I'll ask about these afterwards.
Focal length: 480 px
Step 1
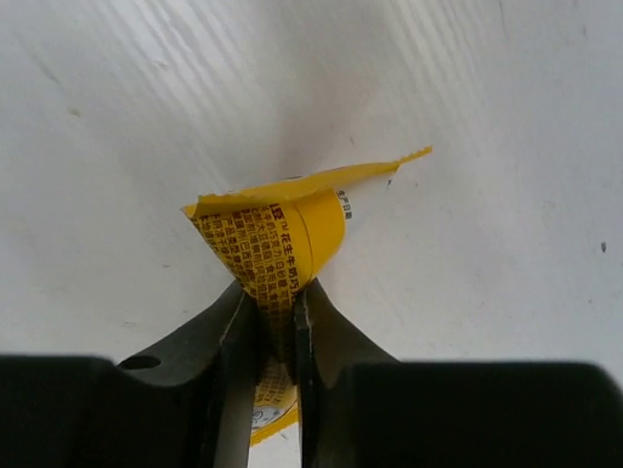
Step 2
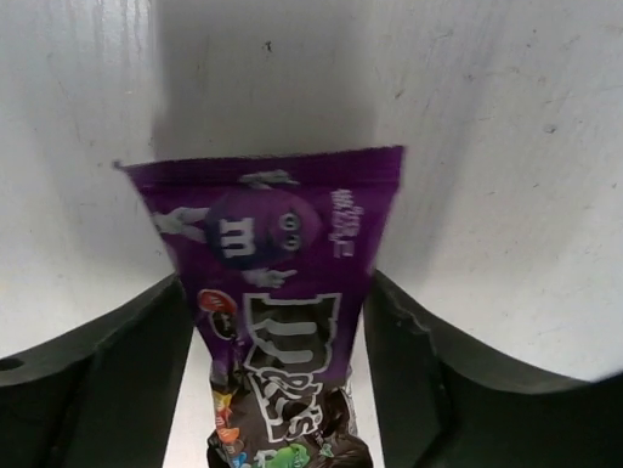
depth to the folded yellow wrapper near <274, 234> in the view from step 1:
5 inches
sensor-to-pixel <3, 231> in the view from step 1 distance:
7 inches
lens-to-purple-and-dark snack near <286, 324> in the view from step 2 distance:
5 inches
